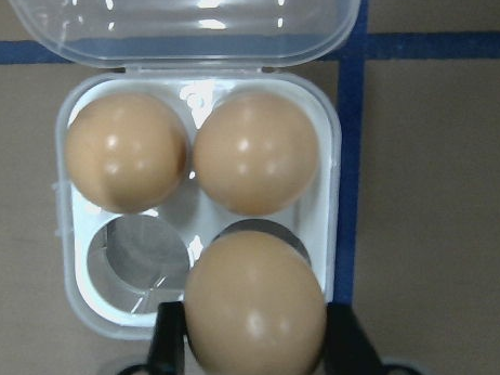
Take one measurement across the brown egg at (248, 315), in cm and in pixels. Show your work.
True span ≈ 4.0 cm
Opposite edges: (185, 315), (326, 315)
Span in pixels = 326 - 185 = 141 px
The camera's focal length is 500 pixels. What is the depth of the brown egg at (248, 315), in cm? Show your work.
Distance from the camera = focal length · true span / span in pixels = 500 · 4.0 / 141 = 14.2 cm
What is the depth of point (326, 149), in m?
0.172
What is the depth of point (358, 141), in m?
0.203
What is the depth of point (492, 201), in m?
0.201
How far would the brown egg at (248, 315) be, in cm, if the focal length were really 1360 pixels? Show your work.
Distance from the camera = focal length · true span / span in pixels = 1360 · 4.0 / 141 = 38.6 cm
